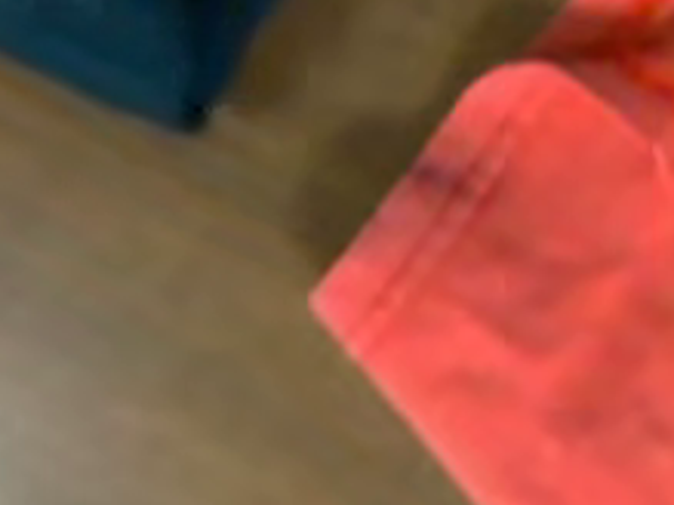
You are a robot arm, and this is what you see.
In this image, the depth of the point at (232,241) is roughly 0.260 meters.
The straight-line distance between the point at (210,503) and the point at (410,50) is 0.126 meters.
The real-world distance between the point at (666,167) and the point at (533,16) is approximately 0.049 meters.
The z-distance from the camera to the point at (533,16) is 0.246 meters.
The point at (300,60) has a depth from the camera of 0.256 meters.
